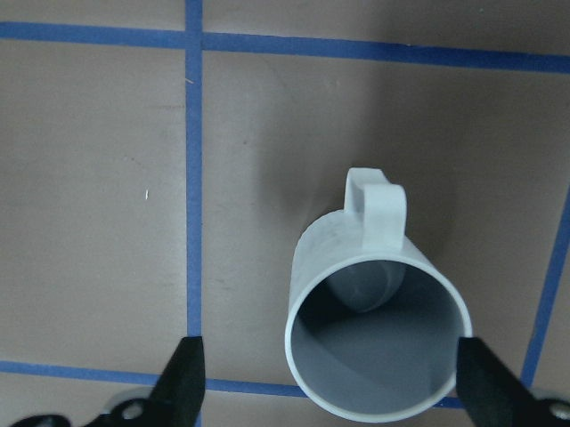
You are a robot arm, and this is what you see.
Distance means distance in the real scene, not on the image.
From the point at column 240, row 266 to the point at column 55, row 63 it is 16.6 centimetres.
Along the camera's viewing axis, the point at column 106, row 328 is 29.6 centimetres out.
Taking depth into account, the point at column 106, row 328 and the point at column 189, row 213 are 10.9 centimetres apart.
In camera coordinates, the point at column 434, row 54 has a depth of 23.7 centimetres.
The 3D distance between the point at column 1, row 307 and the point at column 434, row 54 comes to 33.2 centimetres.
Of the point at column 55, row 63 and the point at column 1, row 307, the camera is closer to the point at column 55, row 63.
